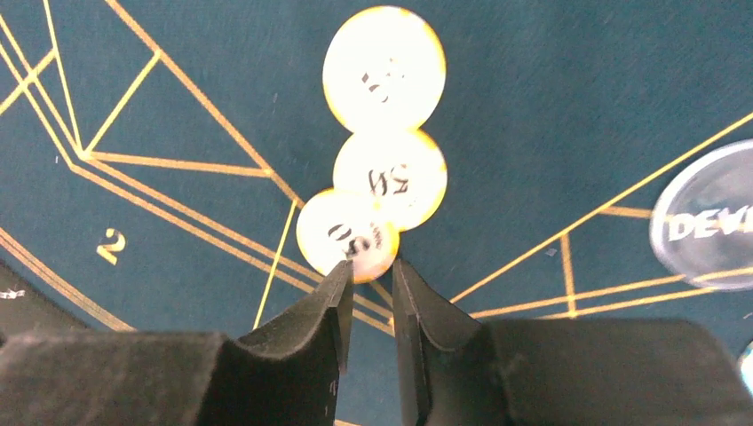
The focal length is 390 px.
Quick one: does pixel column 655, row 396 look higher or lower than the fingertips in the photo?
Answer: lower
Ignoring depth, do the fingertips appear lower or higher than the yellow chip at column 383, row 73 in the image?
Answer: lower
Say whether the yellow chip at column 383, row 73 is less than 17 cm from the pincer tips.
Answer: yep
